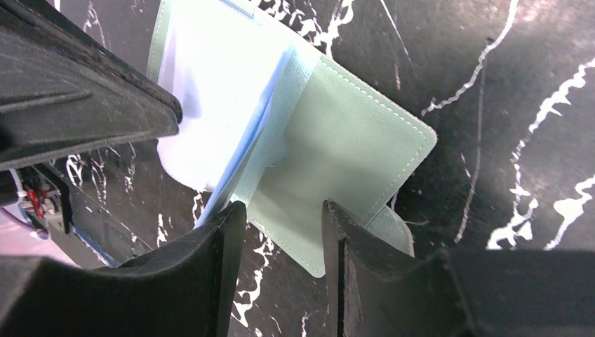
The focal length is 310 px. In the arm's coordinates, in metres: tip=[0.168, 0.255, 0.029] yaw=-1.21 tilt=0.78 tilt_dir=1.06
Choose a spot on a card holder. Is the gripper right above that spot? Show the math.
Card holder: pixel (339, 145)
Spot straight below the gripper: (298, 197)
Error right in the image ~ 0.022 m
Error up in the image ~ 0.030 m
Image right, in the arm's axes = (cos(yaw), sin(yaw)) = (cos(-1.21), sin(-1.21)) = (0.353, -0.936)
Image up, in the arm's axes = (-sin(yaw), cos(yaw)) = (0.936, 0.353)
Move = error right * image right + error up * image up = 0.022 * (0.353, -0.936) + 0.030 * (0.936, 0.353) = (0.036, -0.010) m
Target = tip + move = (0.168, 0.255) + (0.036, -0.010) = (0.204, 0.245) m
Length of the move = sqrt(0.036**2 + (-0.010)**2) = 0.037 m
Lined up (within 0.02 m)? 0.037 >= 0.02, so no
